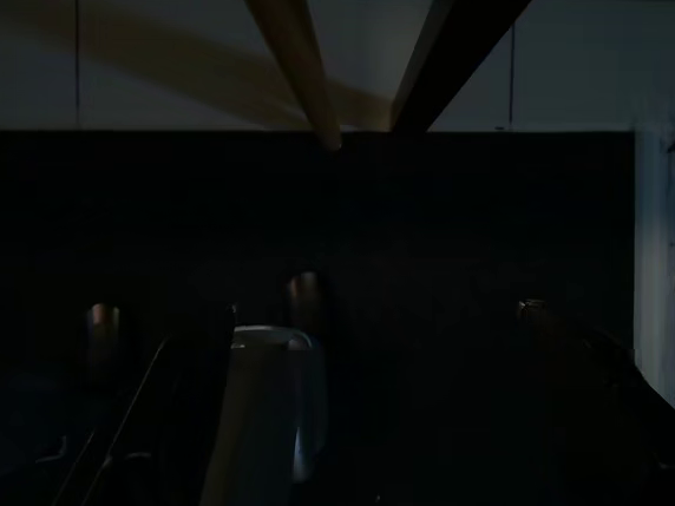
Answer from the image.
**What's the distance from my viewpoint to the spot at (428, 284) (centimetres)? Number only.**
64.4

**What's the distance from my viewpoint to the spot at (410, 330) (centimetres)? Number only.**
64.6

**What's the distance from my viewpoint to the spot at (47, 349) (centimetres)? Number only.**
64.3

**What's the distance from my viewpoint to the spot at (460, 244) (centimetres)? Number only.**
64.2

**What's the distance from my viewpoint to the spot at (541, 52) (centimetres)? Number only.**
63.9

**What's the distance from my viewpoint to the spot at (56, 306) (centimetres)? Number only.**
64.1

